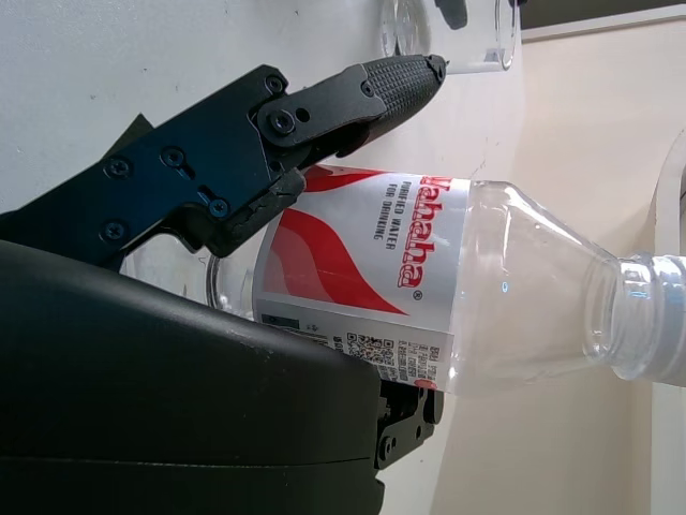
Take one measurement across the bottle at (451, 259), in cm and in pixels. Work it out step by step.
Physical size ≈ 4.9 cm
Opposite edges: (440, 389), (459, 179)
Apparent size = sqrt((459 - 440)^2 + (389 - 179)^2) = 211 px
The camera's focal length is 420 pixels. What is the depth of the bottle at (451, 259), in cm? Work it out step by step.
Depth = focal length * physical size / apparent size = 420 * 4.9 / 211 = 9.8 cm
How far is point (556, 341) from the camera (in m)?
0.096
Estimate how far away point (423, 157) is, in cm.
41.4
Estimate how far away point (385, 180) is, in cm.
10.1
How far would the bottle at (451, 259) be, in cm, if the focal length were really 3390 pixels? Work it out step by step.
Depth = focal length * physical size / apparent size = 3390 * 4.9 / 211 = 78.7 cm
